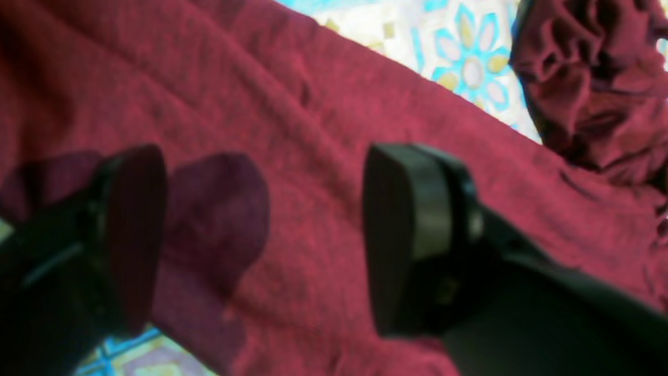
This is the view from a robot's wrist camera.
Q1. How far is point (x=399, y=312) from me, looking through this camera? [cm]
A1. 9.0 cm.

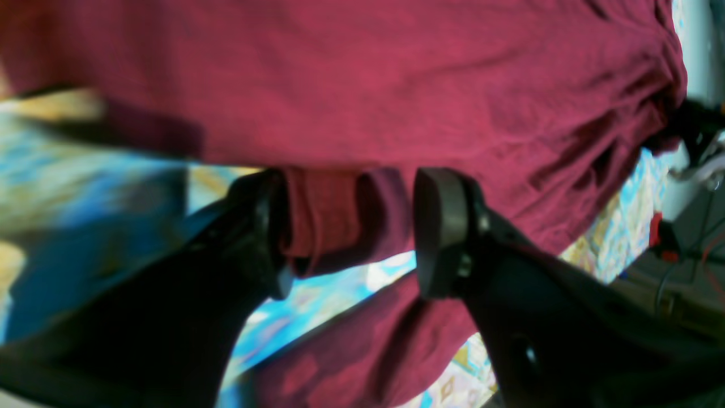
Q2. How far is point (x=542, y=263) from me, looking through this camera? [cm]
A2. 6.4 cm.

